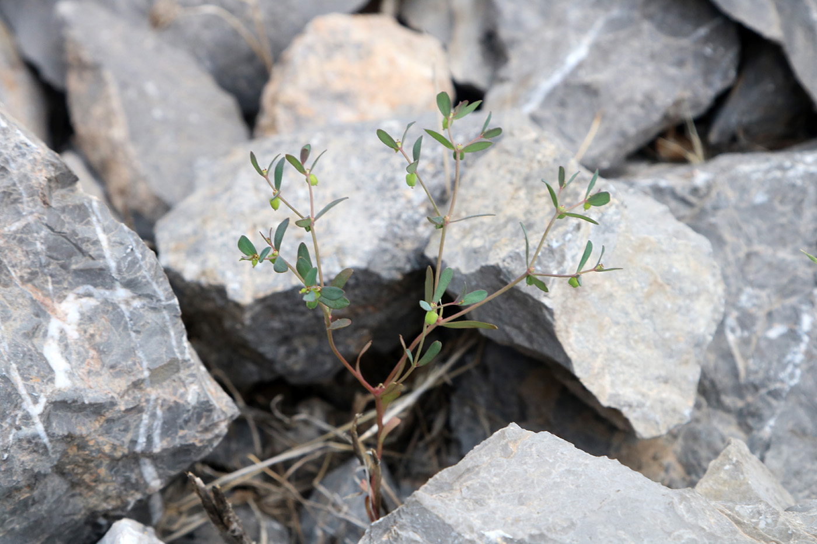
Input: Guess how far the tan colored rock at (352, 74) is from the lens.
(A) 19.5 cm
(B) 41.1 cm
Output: B
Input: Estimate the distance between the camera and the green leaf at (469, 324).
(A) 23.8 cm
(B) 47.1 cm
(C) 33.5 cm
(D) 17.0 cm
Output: A
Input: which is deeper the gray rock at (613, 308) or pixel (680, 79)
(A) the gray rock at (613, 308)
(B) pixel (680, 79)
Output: B
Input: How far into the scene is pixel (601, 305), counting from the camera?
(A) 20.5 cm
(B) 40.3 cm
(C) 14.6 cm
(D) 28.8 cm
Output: D
